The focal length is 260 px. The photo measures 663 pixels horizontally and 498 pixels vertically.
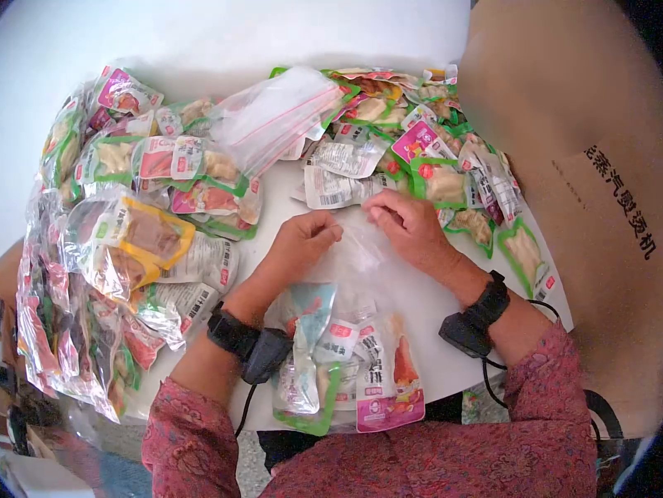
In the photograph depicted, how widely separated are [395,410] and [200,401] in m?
0.21

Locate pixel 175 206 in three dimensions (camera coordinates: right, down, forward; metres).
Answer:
(-0.216, -0.059, 0.304)

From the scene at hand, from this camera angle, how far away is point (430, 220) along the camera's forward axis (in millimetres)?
266

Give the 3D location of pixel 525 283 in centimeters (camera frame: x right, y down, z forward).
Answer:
(29.7, 5.1, 30.2)

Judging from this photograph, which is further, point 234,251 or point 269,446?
point 269,446

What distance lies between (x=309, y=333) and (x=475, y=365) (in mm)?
220

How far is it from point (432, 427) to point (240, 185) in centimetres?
44.7

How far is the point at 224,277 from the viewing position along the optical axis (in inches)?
12.10

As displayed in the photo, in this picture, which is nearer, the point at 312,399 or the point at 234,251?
the point at 312,399

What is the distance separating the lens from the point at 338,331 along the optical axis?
27.7cm

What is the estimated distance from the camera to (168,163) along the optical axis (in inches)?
11.29

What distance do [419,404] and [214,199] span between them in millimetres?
370

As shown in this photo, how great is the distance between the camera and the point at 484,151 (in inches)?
14.24

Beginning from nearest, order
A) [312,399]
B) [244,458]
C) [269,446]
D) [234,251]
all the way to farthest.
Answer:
[312,399] < [234,251] < [269,446] < [244,458]

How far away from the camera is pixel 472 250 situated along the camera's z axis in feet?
1.08

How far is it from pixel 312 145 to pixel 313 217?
18.5cm

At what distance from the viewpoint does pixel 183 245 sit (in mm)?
279

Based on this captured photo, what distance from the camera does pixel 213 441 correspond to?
19.4cm

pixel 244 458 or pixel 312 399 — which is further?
pixel 244 458

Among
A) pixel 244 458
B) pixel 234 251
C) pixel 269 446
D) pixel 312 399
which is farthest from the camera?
pixel 244 458

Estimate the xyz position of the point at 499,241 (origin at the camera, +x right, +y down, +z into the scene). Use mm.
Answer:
(258, -11, 329)

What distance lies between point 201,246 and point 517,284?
0.45 meters

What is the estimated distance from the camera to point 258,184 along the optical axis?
1.215ft
